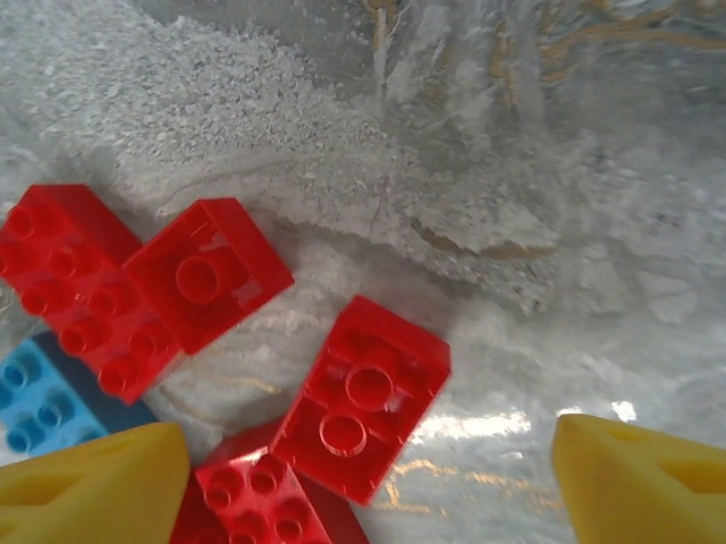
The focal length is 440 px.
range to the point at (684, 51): 10.7 centimetres
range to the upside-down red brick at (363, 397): 11.6 centimetres
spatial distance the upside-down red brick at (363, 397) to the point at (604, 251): 7.6 centimetres
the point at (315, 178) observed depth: 13.0 centimetres
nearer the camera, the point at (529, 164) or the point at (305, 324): the point at (529, 164)
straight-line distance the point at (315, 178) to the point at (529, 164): 5.9 centimetres
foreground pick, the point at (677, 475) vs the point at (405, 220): the point at (677, 475)
